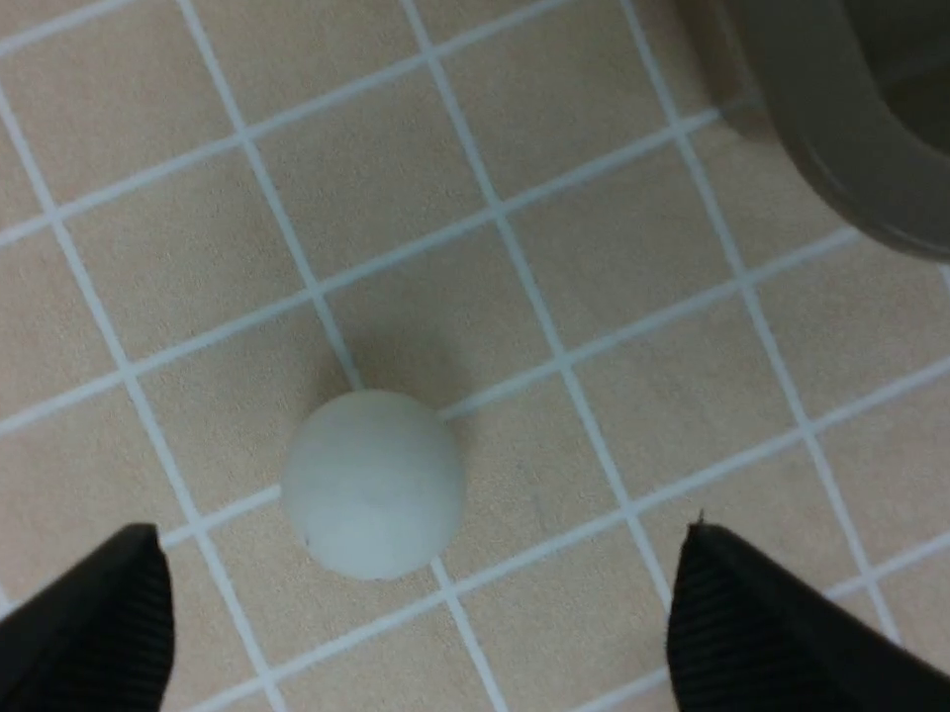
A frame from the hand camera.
To grasp the ball at [372, 478], the gripper must open about 3.8 centimetres.
The distance between the lens and the ball at [372, 478] is 17.6 centimetres.
